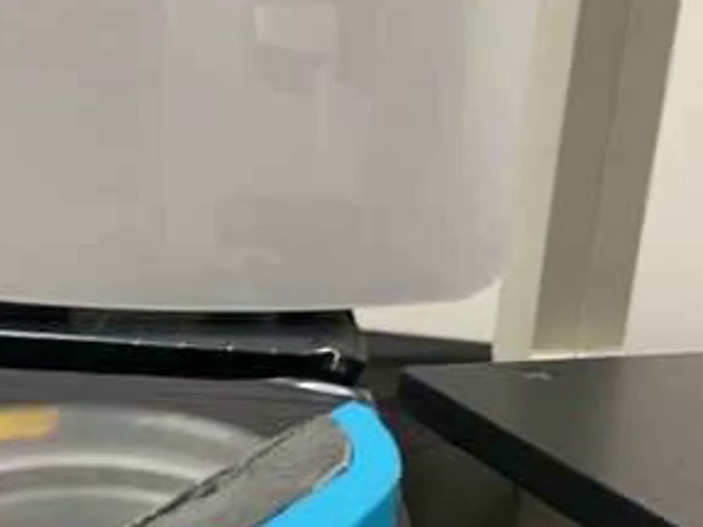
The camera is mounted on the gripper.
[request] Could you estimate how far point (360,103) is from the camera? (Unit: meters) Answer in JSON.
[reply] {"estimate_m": 0.42}
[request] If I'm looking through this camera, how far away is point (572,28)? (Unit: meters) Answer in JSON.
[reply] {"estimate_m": 0.35}
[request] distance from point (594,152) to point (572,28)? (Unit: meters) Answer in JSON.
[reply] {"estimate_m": 0.04}
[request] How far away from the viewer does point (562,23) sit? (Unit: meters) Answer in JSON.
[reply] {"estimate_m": 0.35}
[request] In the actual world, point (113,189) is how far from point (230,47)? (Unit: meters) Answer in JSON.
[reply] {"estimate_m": 0.07}
